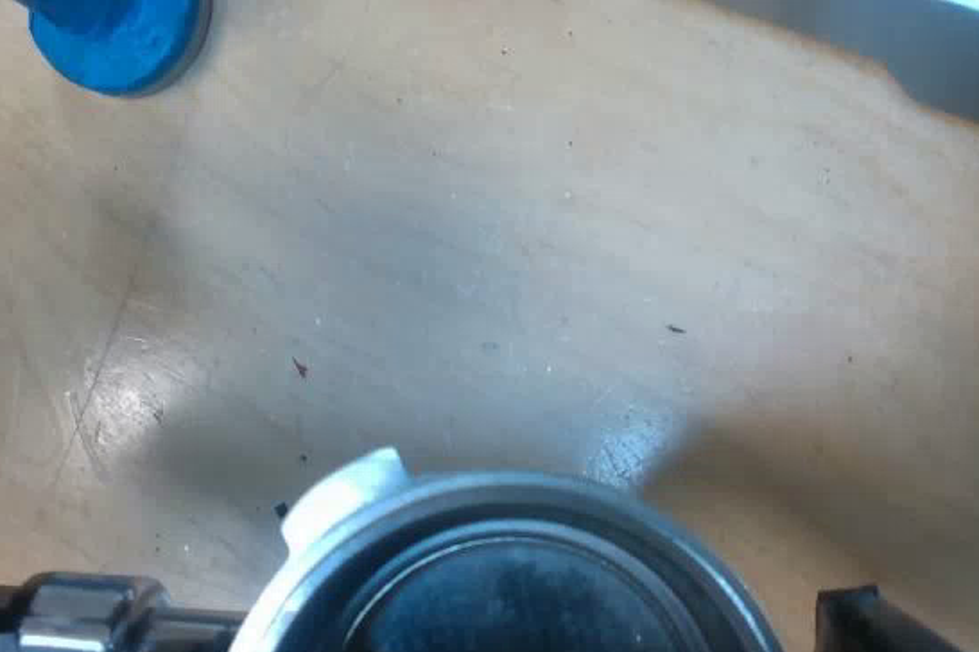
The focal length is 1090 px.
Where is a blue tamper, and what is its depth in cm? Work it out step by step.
Pixel: (119, 38)
Endpoints: (38, 48), (201, 48)
Apparent span = 201 − 38 = 163 px
Actual span ≈ 4.4 cm
Distance = focal length × actual span ÷ apparent span = 1090 × 4.4 ÷ 163 = 29.4 cm
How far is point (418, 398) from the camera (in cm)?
28.7
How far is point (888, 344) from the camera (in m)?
0.257
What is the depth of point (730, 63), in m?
0.265
